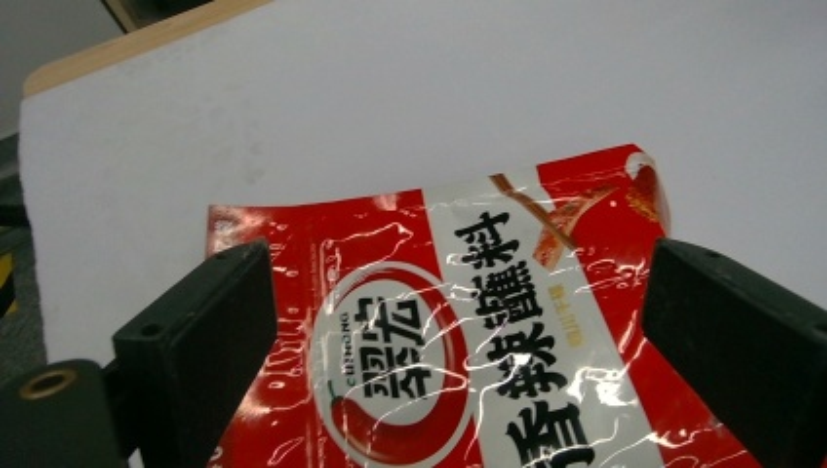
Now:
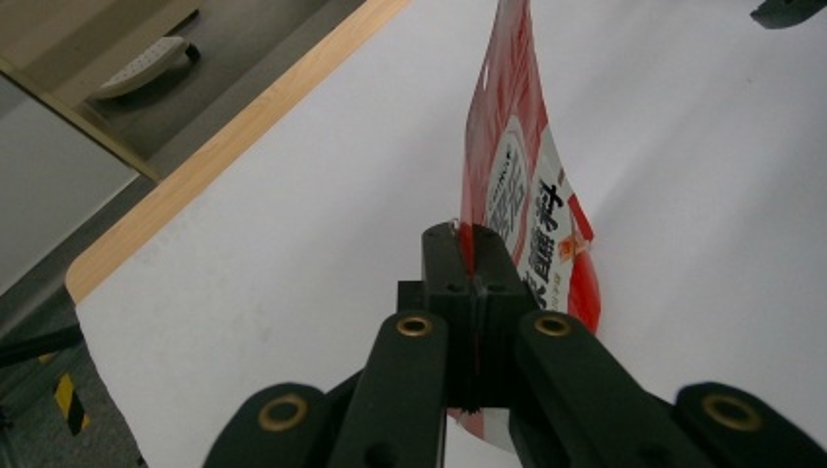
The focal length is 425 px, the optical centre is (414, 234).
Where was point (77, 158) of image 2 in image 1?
[95, 35]
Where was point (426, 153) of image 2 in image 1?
[512, 35]
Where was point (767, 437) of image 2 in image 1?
on the gripper
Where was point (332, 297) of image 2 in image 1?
[354, 153]
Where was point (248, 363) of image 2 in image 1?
[220, 203]
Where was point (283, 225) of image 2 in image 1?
[314, 70]
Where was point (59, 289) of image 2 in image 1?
hidden
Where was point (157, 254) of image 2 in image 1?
[146, 69]
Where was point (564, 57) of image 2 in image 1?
out of view
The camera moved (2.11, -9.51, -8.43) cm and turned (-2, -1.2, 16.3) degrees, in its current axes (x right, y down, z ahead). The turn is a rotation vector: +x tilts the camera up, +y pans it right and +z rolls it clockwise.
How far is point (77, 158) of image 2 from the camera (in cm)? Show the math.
Same point in image 1: (95, 35)
Lens distortion: small
Corrected for the turn = (95, 35) rotated by (2, 1.2, -16.3) degrees = (60, 117)
Shift in y = 117 - 158 = -41 px
Pixels from centre = 117 - 234 = -117 px
Depth = (focal length · move down - pixels from centre · move ahead) / shift = (425 · (-9.51) - (-117) · (-8.43)) / (-41) = (-4041.75 - 986.31) / (-41) = -5028.06 / (-41) = 122.6 cm
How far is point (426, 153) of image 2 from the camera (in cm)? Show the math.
Same point in image 1: (512, 35)
Lens distortion: small
Corrected for the turn = (512, 35) rotated by (2, 1.2, -16.3) degrees = (460, -5)
Shift in y = -5 - 153 = -158 px
Pixels from centre = -5 - 234 = -239 px
Depth = (focal length · move down - pixels from centre · move ahead) / shift = (425 · (-9.51) - (-239) · (-8.43)) / (-158) = (-4041.75 - 2014.77) / (-158) = -6056.52 / (-158) = 38.3 cm
